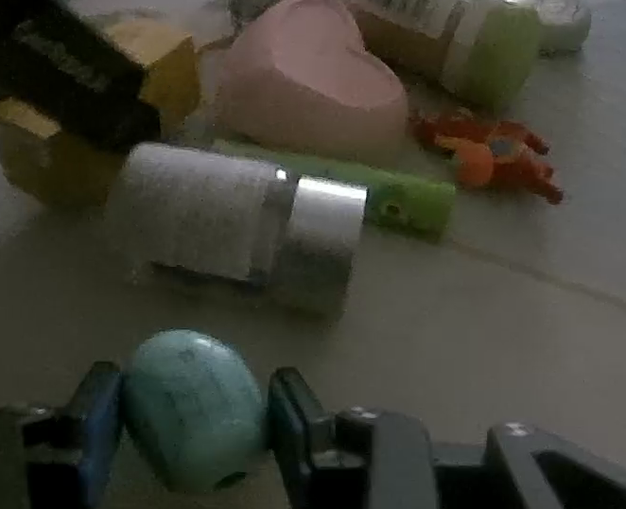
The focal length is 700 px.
The depth of the spot at [547, 272] is 230 millimetres.
A string stretched from the spot at [357, 395] to the spot at [89, 487] would measure 115 millimetres.
Of the spot at [368, 4] and the spot at [301, 259], the camera is farther from the spot at [368, 4].
The estimated depth of the spot at [333, 313] from the camera is 215 millimetres.
The distance between the lens and the spot at [89, 487] is 94 millimetres.
Measured in 3D, the distance from the spot at [617, 50] to the spot at [547, 272] is 149 millimetres.
From the camera's viewpoint, the farther of the spot at [617, 50] and the spot at [357, 395] is the spot at [617, 50].
